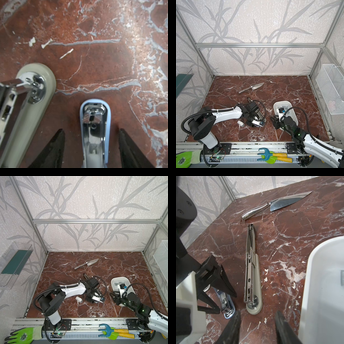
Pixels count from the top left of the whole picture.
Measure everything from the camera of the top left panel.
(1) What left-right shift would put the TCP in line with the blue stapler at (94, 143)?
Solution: 3 mm to the right
